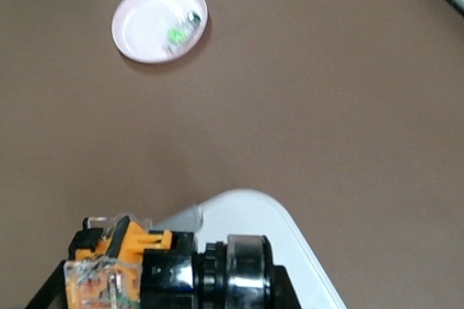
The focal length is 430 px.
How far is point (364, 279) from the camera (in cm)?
55.5
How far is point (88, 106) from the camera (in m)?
0.76
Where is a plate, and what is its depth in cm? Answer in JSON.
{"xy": [160, 21], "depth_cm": 79.4}
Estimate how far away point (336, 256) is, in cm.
57.3
